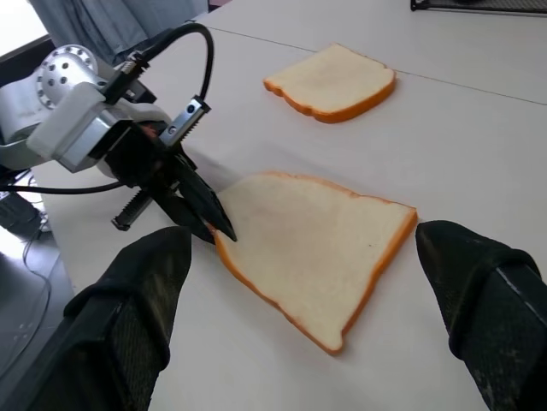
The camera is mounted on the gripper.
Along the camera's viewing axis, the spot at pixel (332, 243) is 233 millimeters out.
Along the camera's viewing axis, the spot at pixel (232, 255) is 247 millimeters out.
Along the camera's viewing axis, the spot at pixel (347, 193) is 255 millimeters out.
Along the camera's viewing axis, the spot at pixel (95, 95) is 209 millimeters out.
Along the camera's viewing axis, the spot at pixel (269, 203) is 266 millimeters out.
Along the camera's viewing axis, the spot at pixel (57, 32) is 1163 millimeters out.
